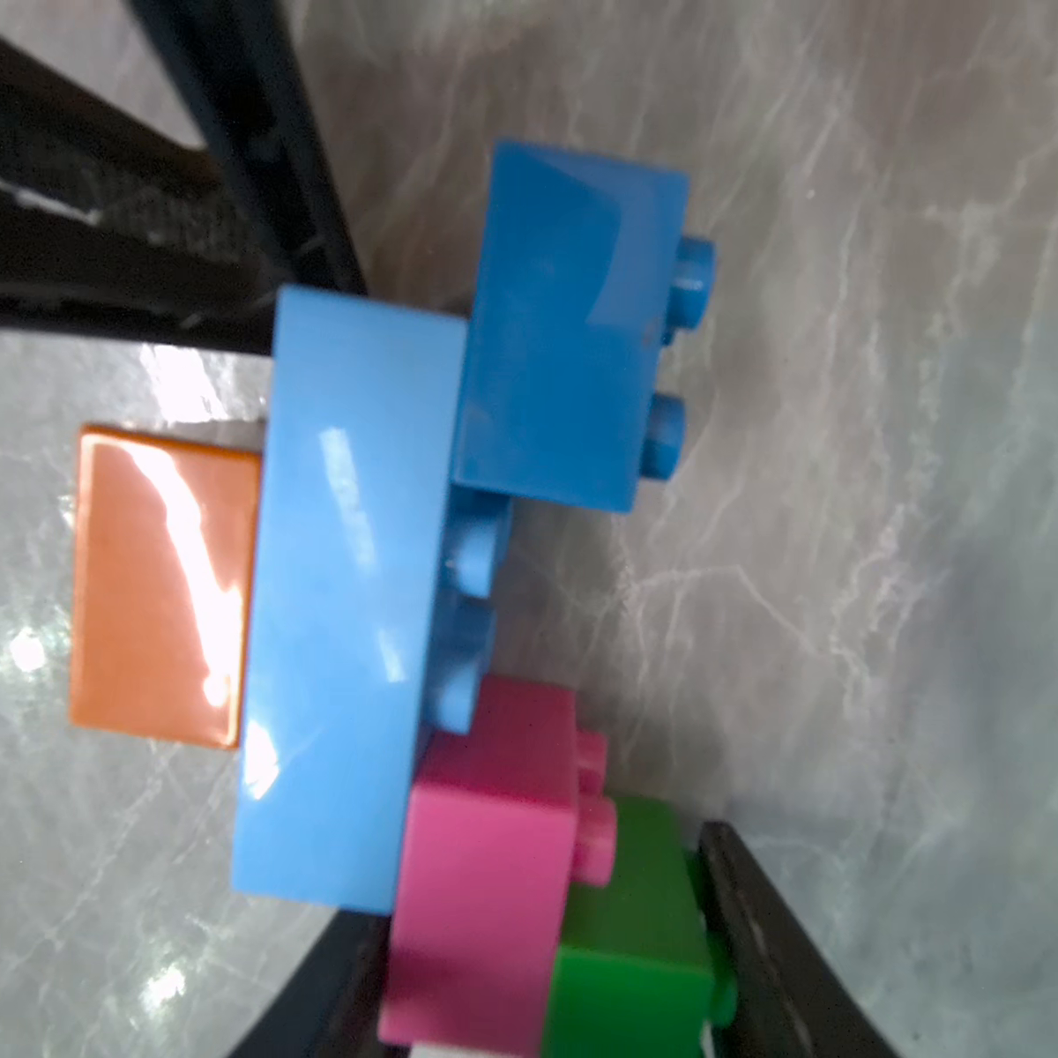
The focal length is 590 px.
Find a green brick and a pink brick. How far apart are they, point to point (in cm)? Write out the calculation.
Green brick: at (632, 967), depth ~ 7.0 cm
Pink brick: at (497, 846), depth ~ 6.8 cm
Gap across the image ~ 2.1 cm
Depth gap = 7.0 - 6.8 = 0.2 cm
Total distance = sqrt(gap across the image**2 + depth gap**2) = sqrt(2.1**2 + 0.2**2) = 2.1 cm
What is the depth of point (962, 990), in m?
0.105
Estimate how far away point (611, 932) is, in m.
0.073
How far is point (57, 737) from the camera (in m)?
0.102
